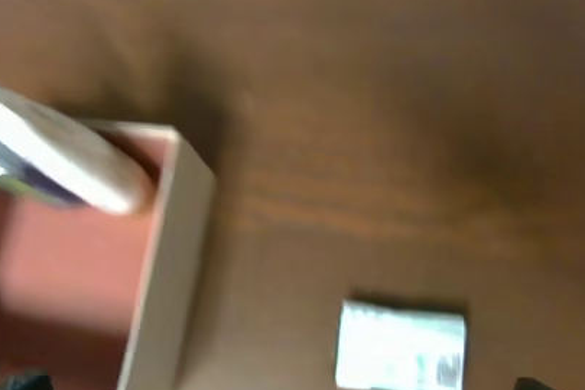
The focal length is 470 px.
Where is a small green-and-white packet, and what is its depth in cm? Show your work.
Pixel: (400, 350)
Edge pixels: (338, 343), (463, 358)
Size in pixels = √((463 - 338)² + (358 - 343)²) = 126 px
Actual size ≈ 8.5 cm
Distance from the camera = focal length · actual size / size in pixels = 470 · 8.5 / 126 = 31.7 cm
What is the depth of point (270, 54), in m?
0.42
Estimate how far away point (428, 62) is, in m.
0.39
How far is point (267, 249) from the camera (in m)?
0.39
